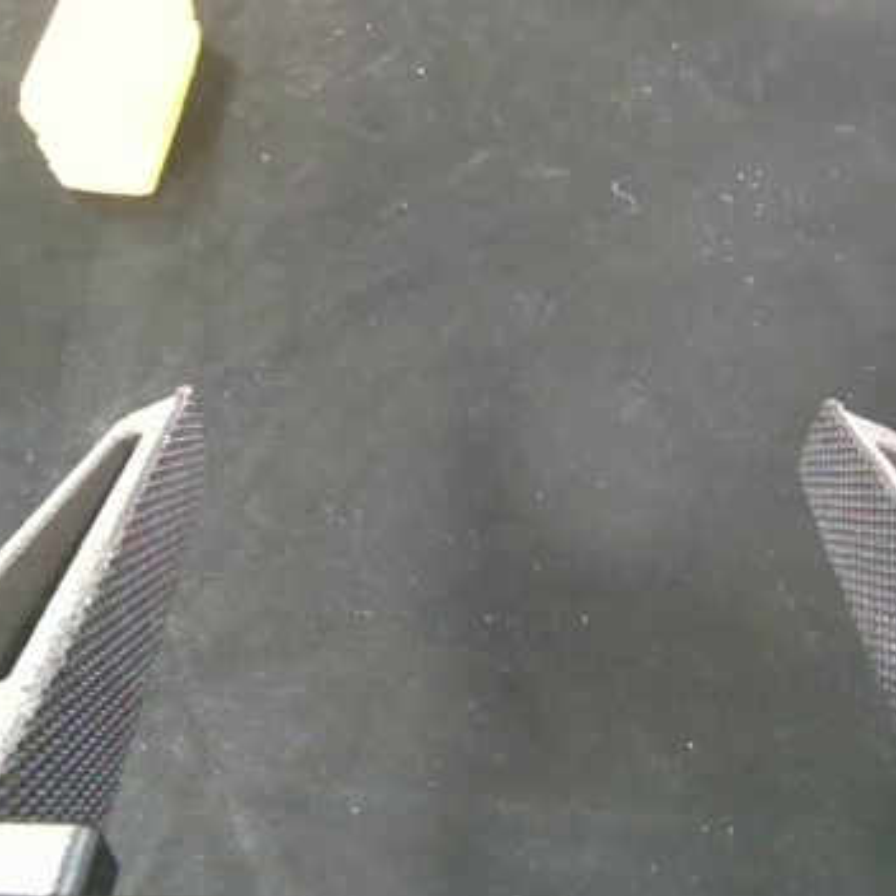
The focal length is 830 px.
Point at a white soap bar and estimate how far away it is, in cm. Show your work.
Pixel: (110, 67)
Endpoints: (31, 64), (179, 109)
Size in the image = √((179 − 31)² + (109 − 64)²) = 155 px
Actual size ≈ 4.2 cm
Depth = focal length × actual size ÷ size in the image = 830 × 4.2 ÷ 155 = 22.5 cm
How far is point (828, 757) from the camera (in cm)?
19.1
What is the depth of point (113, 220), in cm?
23.7
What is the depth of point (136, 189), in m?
0.24
